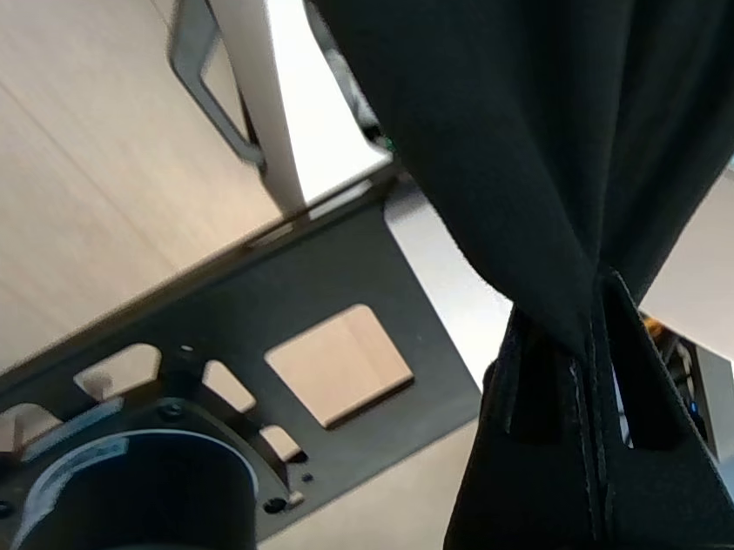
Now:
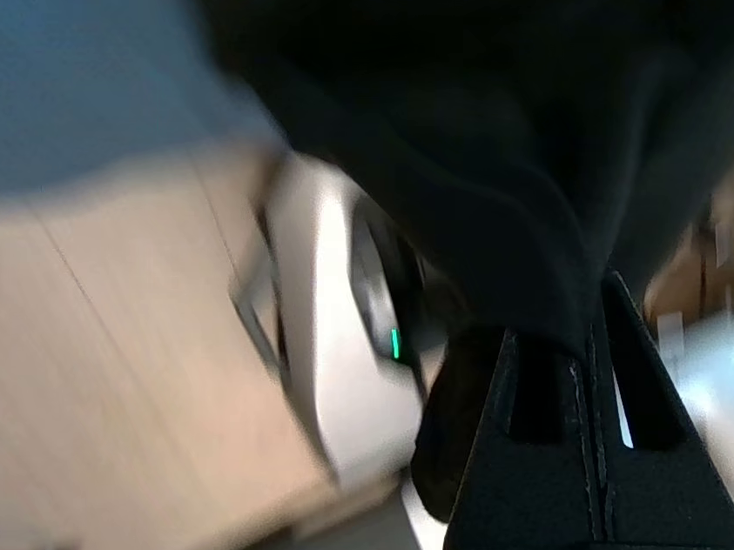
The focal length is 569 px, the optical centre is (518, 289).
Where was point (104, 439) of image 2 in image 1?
[92, 266]
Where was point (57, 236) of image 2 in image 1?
out of view
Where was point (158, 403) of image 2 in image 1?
[139, 223]
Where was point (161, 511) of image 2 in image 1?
hidden
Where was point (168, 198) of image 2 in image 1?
out of view
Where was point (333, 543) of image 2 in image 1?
[300, 271]
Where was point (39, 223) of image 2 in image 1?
out of view
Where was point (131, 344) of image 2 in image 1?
[86, 154]
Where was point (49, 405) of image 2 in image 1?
[17, 232]
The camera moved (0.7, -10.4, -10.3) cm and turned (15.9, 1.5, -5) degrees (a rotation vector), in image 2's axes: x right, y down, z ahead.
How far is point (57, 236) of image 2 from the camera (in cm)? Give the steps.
In image 1: out of view, so can't triangulate
Estimated depth ≈ 75.6 cm
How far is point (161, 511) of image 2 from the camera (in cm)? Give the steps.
In image 1: hidden, so can't triangulate
Estimated depth ≈ 103.4 cm
